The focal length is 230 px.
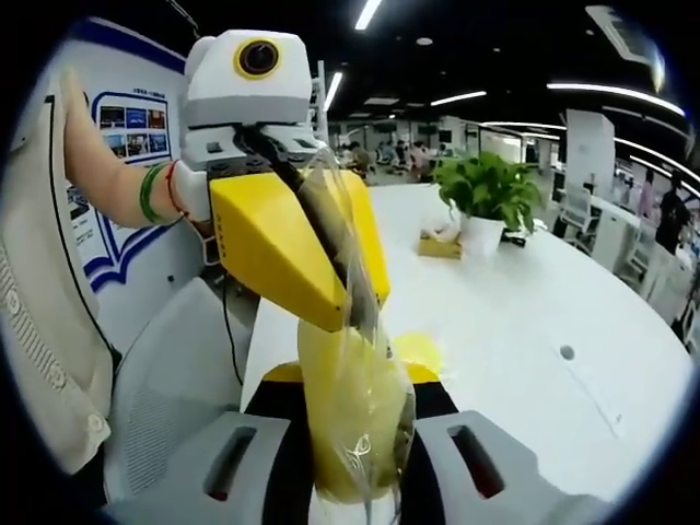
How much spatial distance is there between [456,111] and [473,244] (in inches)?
234.52

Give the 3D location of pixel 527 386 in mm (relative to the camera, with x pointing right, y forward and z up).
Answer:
(290, 252, -211)

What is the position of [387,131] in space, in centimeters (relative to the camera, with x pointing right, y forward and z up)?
(93.2, 524.6, 326.0)

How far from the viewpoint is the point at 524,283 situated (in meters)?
0.496

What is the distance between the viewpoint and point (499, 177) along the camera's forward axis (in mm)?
509

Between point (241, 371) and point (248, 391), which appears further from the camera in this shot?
point (241, 371)

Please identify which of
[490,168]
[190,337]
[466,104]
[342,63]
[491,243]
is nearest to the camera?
[190,337]

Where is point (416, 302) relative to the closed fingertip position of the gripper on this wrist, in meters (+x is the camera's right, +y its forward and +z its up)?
(0.132, 0.364, -0.041)

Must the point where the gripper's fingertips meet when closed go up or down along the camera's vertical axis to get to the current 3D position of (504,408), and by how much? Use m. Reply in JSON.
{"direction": "down", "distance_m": 0.170}

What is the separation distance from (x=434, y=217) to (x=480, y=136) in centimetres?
558.4

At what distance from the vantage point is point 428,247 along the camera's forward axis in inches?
26.01

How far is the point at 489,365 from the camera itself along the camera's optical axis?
1.029 ft

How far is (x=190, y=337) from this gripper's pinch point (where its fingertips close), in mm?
328

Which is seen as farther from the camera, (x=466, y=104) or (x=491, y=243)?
(x=466, y=104)

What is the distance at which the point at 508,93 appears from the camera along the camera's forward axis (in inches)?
122.63

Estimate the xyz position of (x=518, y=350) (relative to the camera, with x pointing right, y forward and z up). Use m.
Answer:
(0.314, 0.324, -0.172)

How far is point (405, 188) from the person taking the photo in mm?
1634

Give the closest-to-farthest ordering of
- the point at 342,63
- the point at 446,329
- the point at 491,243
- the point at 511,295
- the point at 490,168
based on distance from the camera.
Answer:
the point at 446,329 → the point at 511,295 → the point at 490,168 → the point at 491,243 → the point at 342,63

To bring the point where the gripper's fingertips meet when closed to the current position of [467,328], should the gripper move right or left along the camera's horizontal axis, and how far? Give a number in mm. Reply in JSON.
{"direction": "right", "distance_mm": 219}

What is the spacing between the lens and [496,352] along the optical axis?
33.5 centimetres

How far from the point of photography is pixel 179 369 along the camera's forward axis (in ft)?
0.817

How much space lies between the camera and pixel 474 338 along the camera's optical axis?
37.6 cm

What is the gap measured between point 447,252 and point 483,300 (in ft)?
0.689

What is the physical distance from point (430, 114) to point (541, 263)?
586.9 centimetres

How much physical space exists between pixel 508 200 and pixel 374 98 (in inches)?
215.14

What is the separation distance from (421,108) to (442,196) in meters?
5.684

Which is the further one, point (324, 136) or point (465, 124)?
point (465, 124)
